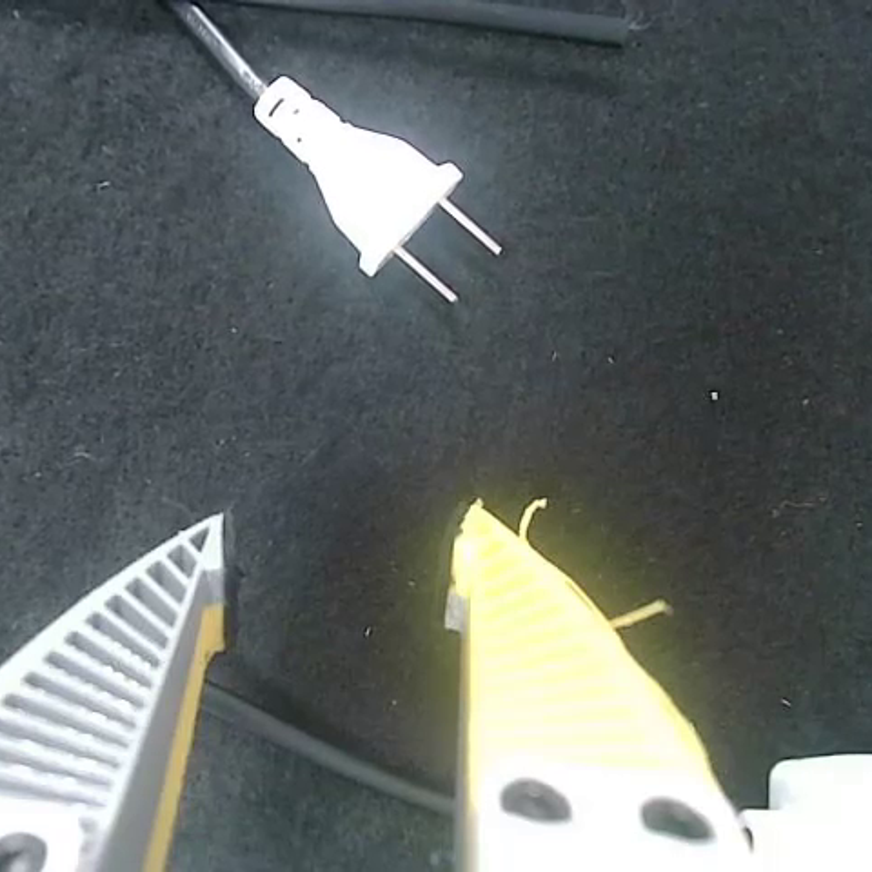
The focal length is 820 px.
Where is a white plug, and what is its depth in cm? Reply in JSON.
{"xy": [378, 182], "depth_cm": 17.0}
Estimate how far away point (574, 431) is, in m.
0.166
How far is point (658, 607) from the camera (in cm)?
16.2
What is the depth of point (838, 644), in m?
0.162
